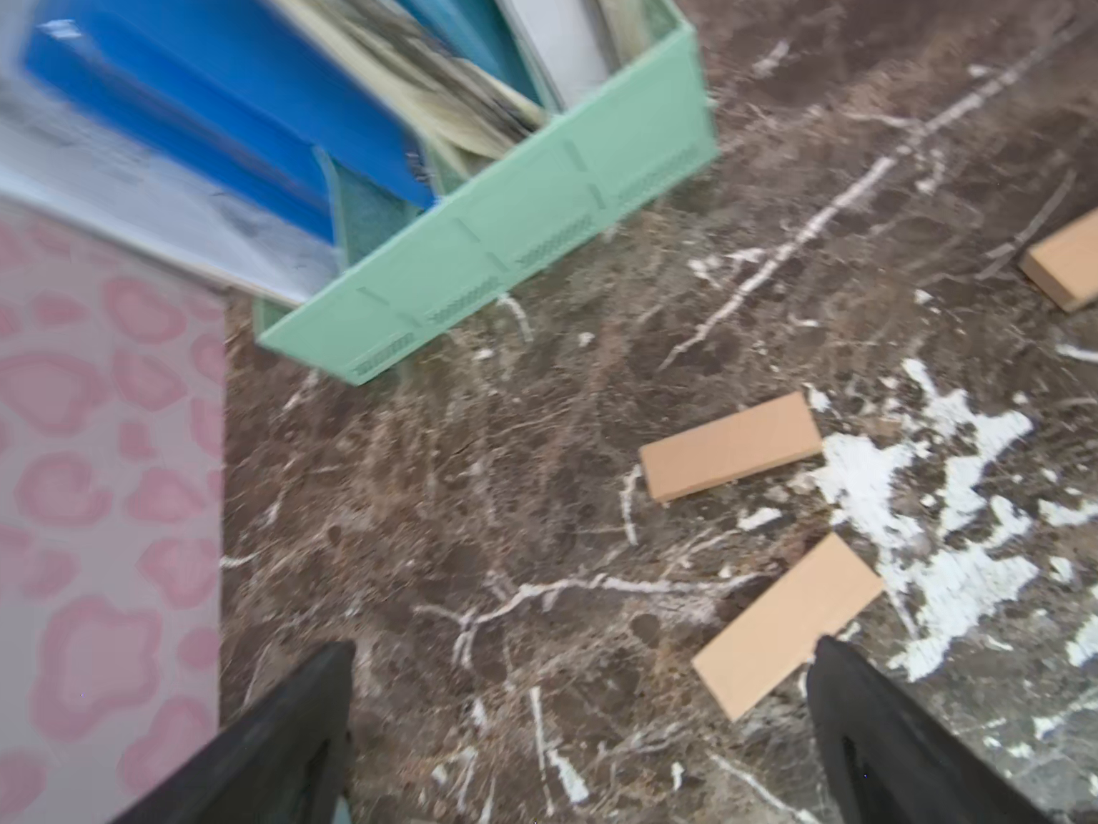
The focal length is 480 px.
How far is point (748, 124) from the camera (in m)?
0.32
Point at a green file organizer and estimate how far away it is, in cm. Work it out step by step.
Location: (435, 262)
Endpoints: (255, 334), (697, 49)
Apparent span = sqrt((697 - 255)^2 + (334 - 49)^2) = 526 px
Real span: about 32.6 cm
Distance = focal length * real span / apparent span = 480 * 32.6 / 526 = 29.7 cm
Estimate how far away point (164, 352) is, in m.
0.49
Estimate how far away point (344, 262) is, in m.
0.32
